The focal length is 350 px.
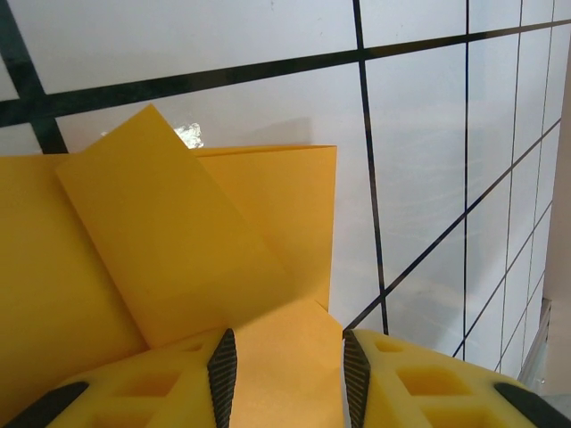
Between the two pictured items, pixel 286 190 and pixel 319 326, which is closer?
pixel 286 190

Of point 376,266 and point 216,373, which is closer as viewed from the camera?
point 216,373

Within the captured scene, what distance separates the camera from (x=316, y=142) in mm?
112

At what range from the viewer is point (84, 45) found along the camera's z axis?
6.4 centimetres

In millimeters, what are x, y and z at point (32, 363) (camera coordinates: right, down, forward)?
(-47, 27, 65)

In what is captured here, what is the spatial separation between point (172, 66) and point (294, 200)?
0.157 ft

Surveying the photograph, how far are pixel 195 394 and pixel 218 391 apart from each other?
1.9 centimetres

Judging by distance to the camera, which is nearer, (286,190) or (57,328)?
(57,328)

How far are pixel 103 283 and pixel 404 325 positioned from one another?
0.496 ft

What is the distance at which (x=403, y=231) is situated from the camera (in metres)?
0.16

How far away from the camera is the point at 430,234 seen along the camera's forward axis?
0.610ft

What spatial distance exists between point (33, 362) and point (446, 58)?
194mm

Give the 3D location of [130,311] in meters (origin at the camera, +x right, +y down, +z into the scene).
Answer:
(-0.033, 0.021, 0.075)

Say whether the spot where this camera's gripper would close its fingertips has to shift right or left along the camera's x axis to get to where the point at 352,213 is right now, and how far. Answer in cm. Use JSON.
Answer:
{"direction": "right", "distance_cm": 2.4}

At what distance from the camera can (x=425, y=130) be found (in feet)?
0.54

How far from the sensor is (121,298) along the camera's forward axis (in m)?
0.07

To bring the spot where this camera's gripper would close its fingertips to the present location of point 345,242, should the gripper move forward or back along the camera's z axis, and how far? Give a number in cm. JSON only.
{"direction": "forward", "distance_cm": 3.8}

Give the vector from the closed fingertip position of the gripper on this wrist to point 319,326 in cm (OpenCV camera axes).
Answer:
(1.1, 0.4, 2.9)

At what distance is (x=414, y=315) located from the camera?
18.6 centimetres

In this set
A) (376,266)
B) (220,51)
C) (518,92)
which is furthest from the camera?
(518,92)

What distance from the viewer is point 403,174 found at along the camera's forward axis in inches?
6.13

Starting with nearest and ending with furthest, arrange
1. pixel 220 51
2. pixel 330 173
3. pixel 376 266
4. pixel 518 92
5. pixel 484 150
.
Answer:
1. pixel 220 51
2. pixel 330 173
3. pixel 376 266
4. pixel 484 150
5. pixel 518 92

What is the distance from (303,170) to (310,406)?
8.3 cm

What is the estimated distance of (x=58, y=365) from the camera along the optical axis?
68 mm

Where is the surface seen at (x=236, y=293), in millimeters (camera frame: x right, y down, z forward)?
(-12, 20, 91)

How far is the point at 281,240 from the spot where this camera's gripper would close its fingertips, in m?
0.03
